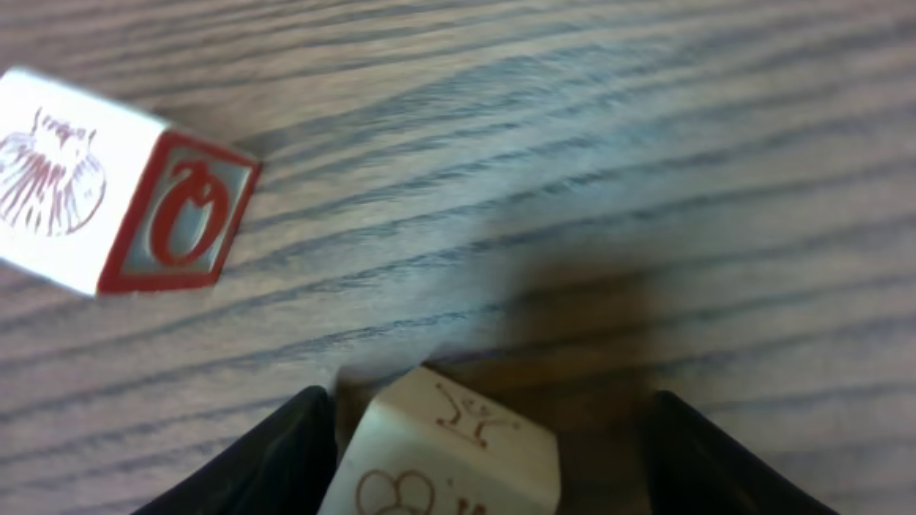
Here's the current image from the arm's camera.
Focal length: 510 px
[request] Left or right of the gripper: the red-lettered cube at (128, 184)?
[reply] For the red-lettered cube at (128, 184), it's left.
[request] From the wrist camera's point of view, how high or low is the red-lettered cube at (128, 184) relative to the gripper's aim?
[reply] Target offset 45mm up.
[request] For alignment with the pale cube at (460, 451), what lateral step should the arm take?
[reply] For the pale cube at (460, 451): 5mm left.
